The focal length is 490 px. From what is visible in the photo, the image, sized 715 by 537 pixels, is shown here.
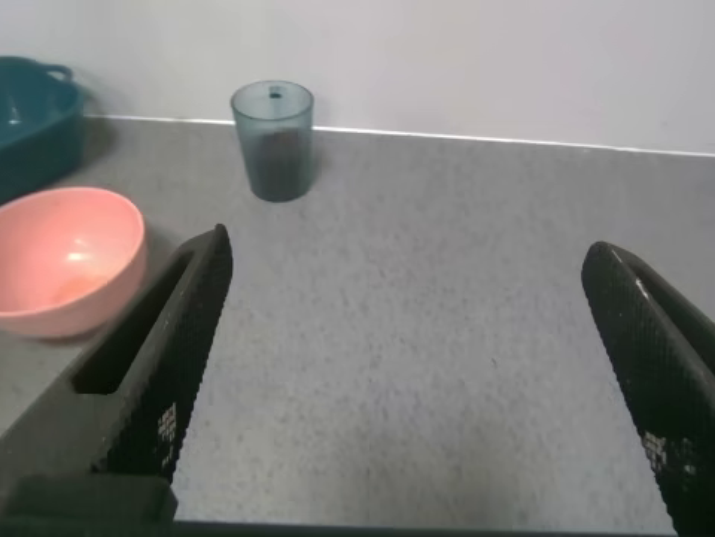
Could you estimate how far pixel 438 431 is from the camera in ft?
1.20

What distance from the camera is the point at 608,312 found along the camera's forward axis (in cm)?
10.9

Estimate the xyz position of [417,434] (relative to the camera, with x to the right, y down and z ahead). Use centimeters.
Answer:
(4.6, 12.5, 36.3)

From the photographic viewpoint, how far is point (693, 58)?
568 millimetres

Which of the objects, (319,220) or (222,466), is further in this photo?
(319,220)

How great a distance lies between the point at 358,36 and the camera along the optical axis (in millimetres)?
578

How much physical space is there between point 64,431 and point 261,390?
32.8 cm

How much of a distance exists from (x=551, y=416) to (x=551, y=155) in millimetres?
390

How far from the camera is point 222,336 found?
423mm

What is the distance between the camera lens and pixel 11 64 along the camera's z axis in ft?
1.93

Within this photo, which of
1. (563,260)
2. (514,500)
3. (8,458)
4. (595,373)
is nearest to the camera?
(8,458)

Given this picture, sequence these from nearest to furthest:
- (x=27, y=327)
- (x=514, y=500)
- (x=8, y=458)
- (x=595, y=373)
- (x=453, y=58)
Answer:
(x=8, y=458), (x=514, y=500), (x=27, y=327), (x=595, y=373), (x=453, y=58)

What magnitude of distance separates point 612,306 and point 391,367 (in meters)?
0.31

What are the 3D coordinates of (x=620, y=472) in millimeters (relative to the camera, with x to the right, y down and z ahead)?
(191, 148, 344)

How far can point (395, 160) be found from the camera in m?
0.62

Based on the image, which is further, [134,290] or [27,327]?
[134,290]

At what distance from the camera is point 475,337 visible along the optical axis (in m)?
0.43

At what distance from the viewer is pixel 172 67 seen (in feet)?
2.03

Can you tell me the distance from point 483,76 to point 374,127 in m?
0.15

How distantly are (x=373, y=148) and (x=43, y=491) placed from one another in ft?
2.00

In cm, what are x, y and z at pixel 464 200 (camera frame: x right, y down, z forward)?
(12.5, -7.9, 56.6)

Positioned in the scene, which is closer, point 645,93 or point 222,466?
point 222,466

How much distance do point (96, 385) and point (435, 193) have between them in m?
0.52
